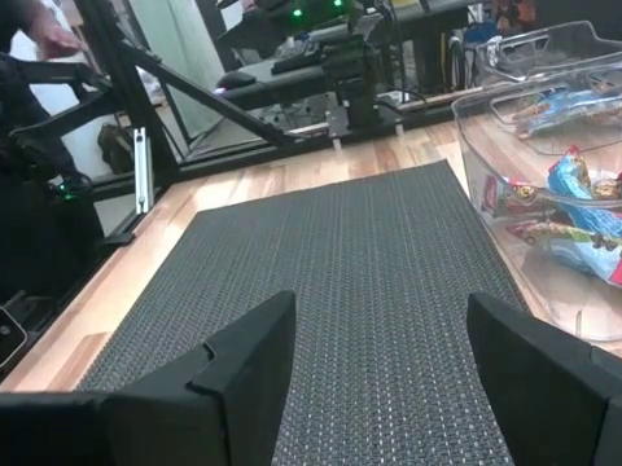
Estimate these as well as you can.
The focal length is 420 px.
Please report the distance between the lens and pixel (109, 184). 83.7 centimeters
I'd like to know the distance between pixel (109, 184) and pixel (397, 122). 55.6 centimeters
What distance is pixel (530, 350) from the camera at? 7.3 centimeters
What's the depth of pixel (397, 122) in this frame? 70.3 centimeters
